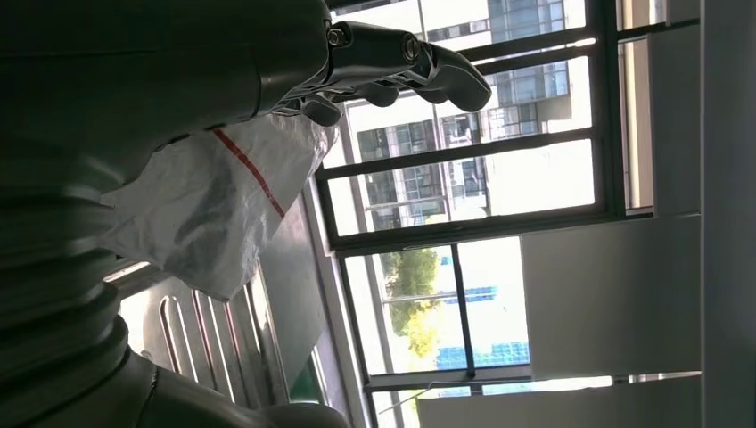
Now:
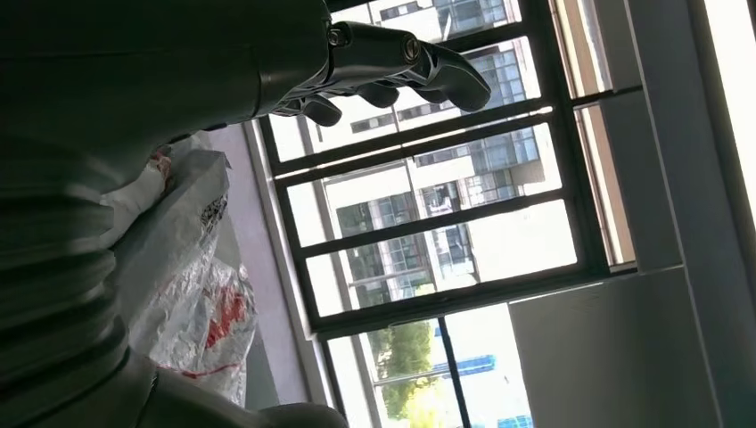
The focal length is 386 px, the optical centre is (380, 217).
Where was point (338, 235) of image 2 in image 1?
[358, 160]
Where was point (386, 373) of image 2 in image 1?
[392, 294]
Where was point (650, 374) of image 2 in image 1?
[645, 313]
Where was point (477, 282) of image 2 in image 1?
[488, 215]
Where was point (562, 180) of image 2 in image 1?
[592, 119]
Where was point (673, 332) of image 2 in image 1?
[675, 276]
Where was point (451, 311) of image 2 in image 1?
[465, 240]
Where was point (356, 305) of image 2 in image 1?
[371, 228]
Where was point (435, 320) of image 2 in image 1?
[447, 247]
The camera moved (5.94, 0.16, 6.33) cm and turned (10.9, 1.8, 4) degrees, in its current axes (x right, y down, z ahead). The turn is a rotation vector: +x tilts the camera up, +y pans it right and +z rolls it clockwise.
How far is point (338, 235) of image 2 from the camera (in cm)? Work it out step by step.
In image 1: (358, 160)
Lens distortion: small
Without the rotation = (358, 160) rotated by (-10.9, -1.8, -4) degrees = (345, 236)
Shift in x = 345 − 338 = 7 px, too small to triangulate
Estimated depth ≈ 332.0 cm
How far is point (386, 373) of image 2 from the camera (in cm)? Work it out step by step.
In image 1: (392, 294)
Lens distortion: small
Without the rotation = (392, 294) rotated by (-10.9, -1.8, -4) degrees = (389, 374)
Shift in x = 389 − 386 = 3 px, too small to triangulate
Estimated depth ≈ 325.3 cm
